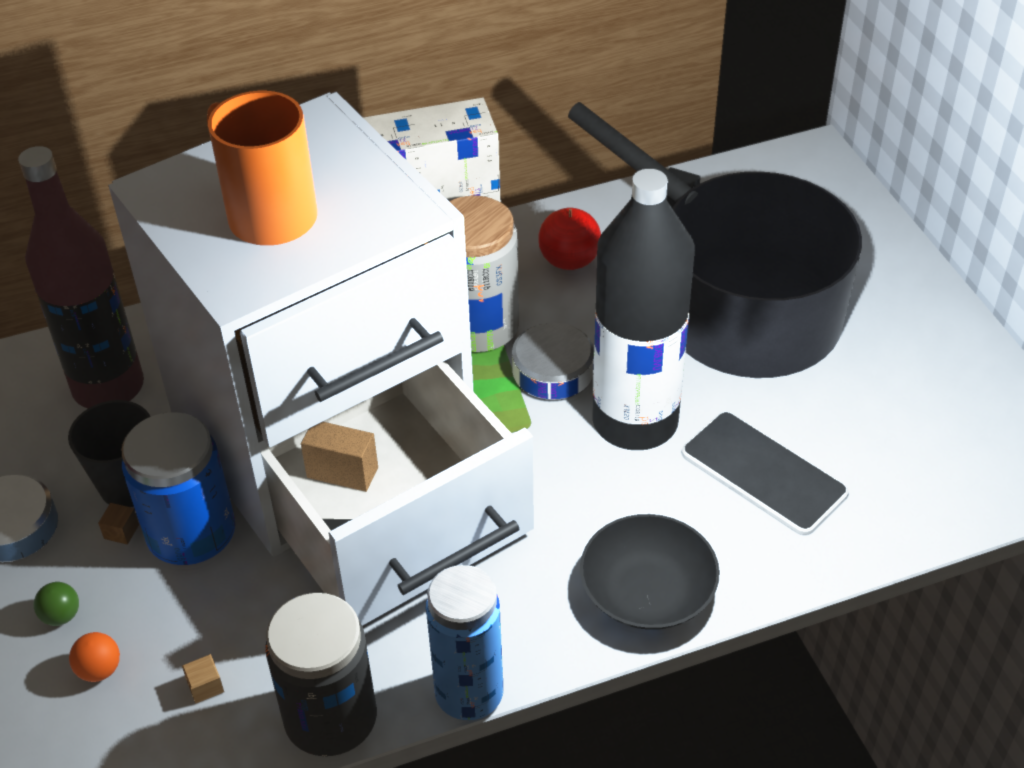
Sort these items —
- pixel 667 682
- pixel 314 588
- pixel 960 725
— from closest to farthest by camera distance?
1. pixel 314 588
2. pixel 960 725
3. pixel 667 682

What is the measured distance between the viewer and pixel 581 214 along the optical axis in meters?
1.657

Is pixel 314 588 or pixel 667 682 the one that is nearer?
pixel 314 588

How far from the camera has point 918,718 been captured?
2090mm

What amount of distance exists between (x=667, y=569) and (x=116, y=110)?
0.942 metres

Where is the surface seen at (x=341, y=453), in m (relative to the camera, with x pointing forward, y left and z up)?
(1.425, 0.161, -0.066)

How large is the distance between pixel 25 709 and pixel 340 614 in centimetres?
32.0

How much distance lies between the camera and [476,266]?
1.505 metres

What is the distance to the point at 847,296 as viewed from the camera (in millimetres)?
1549

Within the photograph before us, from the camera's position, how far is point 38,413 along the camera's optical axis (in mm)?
1558

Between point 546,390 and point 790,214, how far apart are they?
0.346m

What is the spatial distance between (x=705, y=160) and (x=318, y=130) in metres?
0.606

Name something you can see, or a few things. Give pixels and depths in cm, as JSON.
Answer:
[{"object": "phone", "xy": [765, 472], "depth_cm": 147.4}]

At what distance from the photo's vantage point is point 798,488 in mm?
1460

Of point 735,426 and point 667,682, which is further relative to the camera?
point 667,682

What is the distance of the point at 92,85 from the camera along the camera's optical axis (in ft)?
6.027

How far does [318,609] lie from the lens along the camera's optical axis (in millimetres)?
1222

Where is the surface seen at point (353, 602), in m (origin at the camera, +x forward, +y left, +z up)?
(1.325, 0.139, -0.192)
